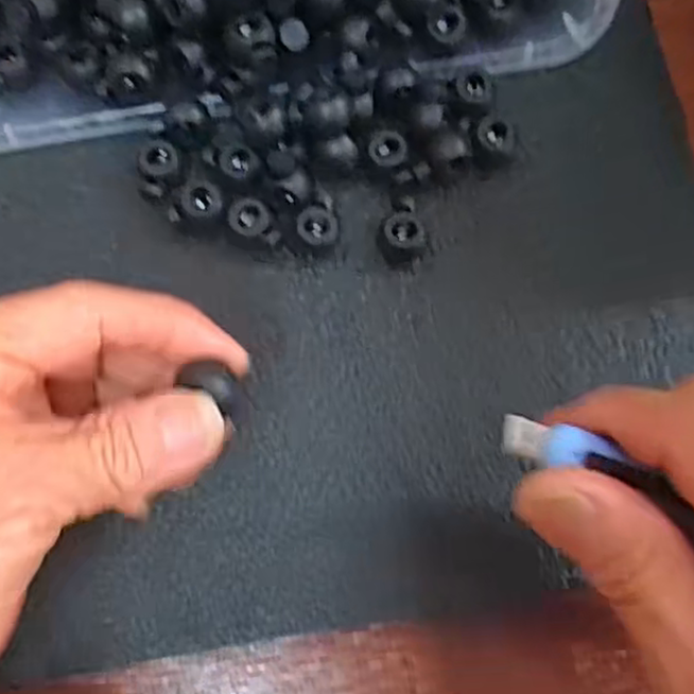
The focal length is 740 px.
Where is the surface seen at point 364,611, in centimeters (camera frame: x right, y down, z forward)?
(0.6, 9.0, 24.4)

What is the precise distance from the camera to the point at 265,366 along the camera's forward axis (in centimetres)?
26.5

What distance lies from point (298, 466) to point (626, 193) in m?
0.163

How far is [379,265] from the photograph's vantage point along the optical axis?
0.277m

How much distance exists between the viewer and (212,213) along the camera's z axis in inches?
10.57

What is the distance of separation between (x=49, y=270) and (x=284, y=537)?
0.135 m

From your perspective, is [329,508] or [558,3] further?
[558,3]

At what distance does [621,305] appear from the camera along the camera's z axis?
0.902 feet

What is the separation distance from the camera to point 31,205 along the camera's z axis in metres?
0.280

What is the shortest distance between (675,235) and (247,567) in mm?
200

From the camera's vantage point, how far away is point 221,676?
0.240 meters

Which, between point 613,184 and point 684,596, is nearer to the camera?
point 684,596

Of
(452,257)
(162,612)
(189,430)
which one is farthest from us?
(452,257)

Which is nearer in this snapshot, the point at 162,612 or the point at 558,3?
the point at 162,612

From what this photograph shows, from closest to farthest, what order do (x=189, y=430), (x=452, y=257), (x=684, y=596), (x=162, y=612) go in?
1. (x=684, y=596)
2. (x=189, y=430)
3. (x=162, y=612)
4. (x=452, y=257)

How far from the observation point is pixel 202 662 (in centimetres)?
24.1

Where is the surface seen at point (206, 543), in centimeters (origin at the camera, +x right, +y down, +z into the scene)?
(-4.9, 6.8, 24.8)

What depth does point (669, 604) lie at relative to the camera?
0.513ft

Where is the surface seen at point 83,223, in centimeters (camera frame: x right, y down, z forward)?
(-10.0, -4.7, 27.9)

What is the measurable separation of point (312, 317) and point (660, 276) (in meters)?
0.129

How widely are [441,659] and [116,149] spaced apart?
22.1cm

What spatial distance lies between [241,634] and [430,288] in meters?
0.139

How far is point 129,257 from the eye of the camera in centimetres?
27.7
